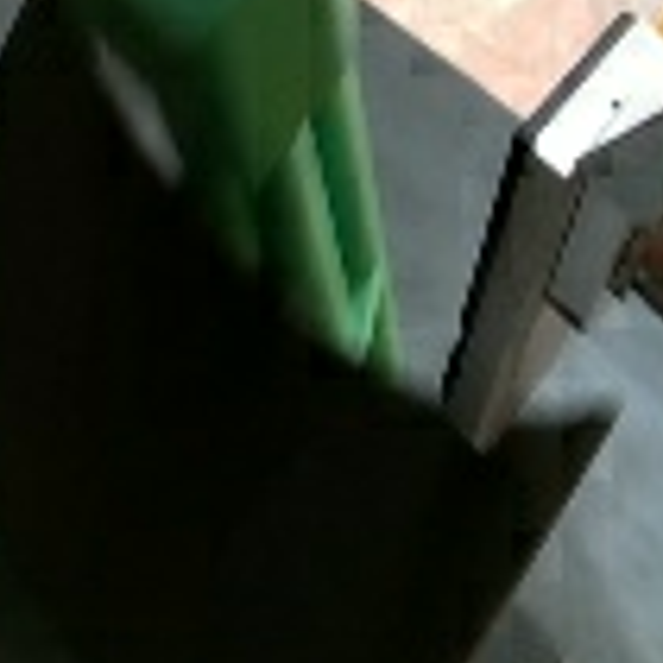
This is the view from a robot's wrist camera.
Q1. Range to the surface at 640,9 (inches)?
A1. The depth of the surface at 640,9 is 23.8 inches.

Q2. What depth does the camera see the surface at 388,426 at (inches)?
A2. In camera coordinates, the surface at 388,426 has a depth of 5.8 inches.

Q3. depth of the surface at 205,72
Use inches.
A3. The distance from the camera to the surface at 205,72 comes out to 4.4 inches.

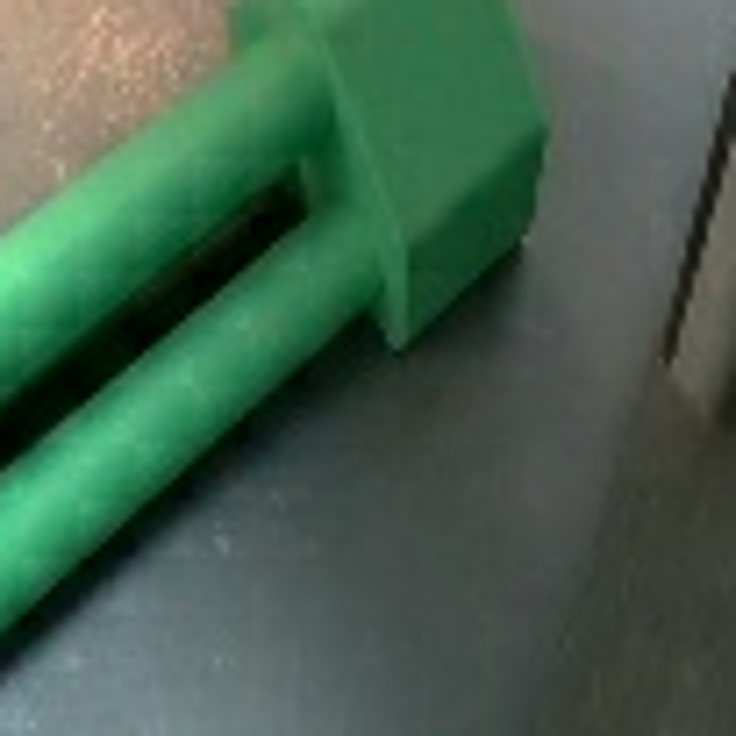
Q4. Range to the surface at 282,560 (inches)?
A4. The depth of the surface at 282,560 is 5.7 inches.

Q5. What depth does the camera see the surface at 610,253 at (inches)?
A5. In camera coordinates, the surface at 610,253 has a depth of 6.5 inches.

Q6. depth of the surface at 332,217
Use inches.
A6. The distance from the camera to the surface at 332,217 comes out to 5.9 inches.

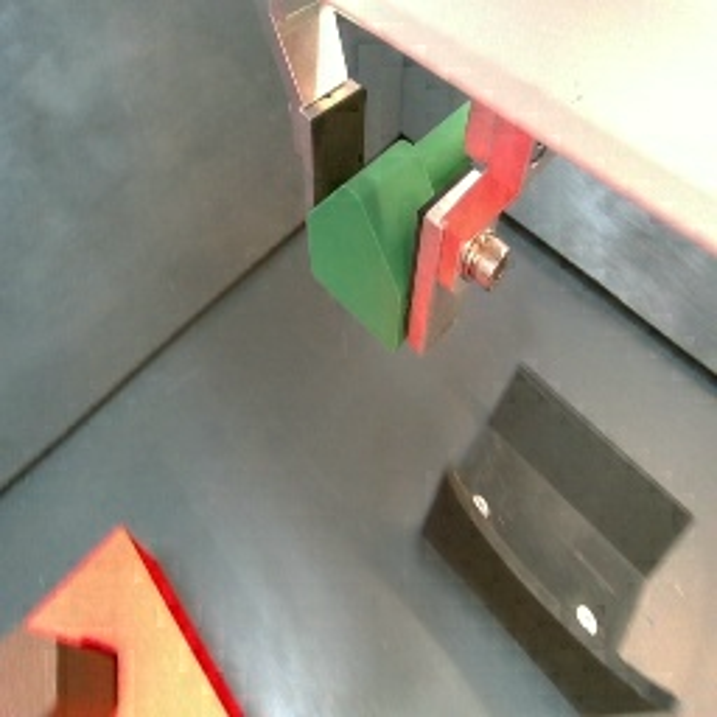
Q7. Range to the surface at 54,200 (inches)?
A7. The depth of the surface at 54,200 is 11.3 inches.

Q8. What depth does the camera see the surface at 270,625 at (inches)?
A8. In camera coordinates, the surface at 270,625 has a depth of 10.2 inches.

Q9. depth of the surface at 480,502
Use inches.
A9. The distance from the camera to the surface at 480,502 comes out to 11.2 inches.

